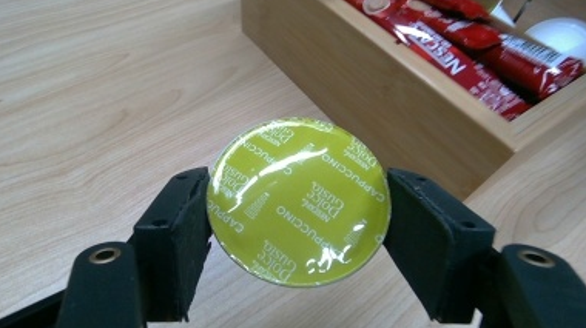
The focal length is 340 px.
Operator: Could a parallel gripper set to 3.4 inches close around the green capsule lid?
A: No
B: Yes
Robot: B
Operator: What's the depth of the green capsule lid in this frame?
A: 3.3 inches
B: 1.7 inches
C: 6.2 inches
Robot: A
